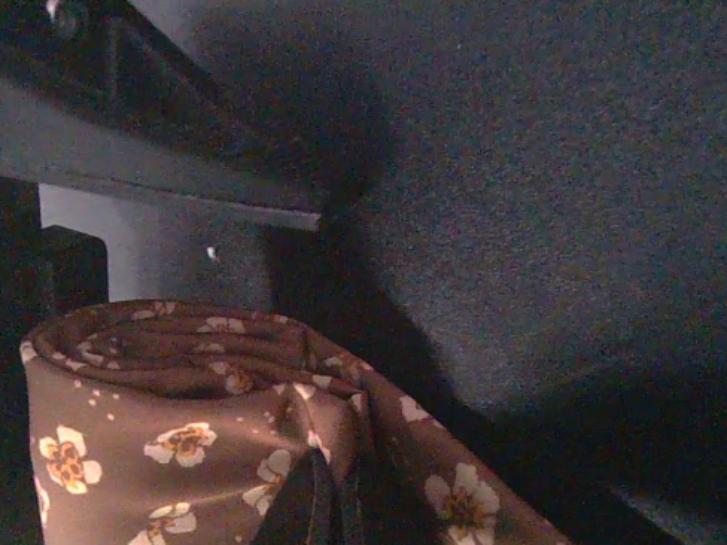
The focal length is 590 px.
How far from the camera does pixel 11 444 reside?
13.3 cm

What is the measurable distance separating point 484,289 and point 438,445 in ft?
0.073

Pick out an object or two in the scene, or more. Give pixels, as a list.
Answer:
- brown tie [185, 448]

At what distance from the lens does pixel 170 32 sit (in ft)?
0.425

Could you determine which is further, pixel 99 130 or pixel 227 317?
pixel 227 317

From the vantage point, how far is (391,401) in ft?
0.284

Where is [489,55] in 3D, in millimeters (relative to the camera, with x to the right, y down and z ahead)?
(15, -27, 73)

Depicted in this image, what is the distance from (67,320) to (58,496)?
3.0 centimetres

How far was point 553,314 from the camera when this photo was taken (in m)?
0.073

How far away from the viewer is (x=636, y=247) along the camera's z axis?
2.55 inches

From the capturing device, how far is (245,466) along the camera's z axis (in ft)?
0.289

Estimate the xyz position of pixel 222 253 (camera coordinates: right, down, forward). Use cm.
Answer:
(-3.2, -0.4, 12.9)

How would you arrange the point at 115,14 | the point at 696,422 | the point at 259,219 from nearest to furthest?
the point at 696,422
the point at 259,219
the point at 115,14

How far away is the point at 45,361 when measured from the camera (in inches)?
3.44

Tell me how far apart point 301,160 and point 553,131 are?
1.55 inches

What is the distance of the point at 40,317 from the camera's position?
5.29 inches

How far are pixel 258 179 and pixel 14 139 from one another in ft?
0.109

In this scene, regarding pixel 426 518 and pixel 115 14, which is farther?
pixel 115 14
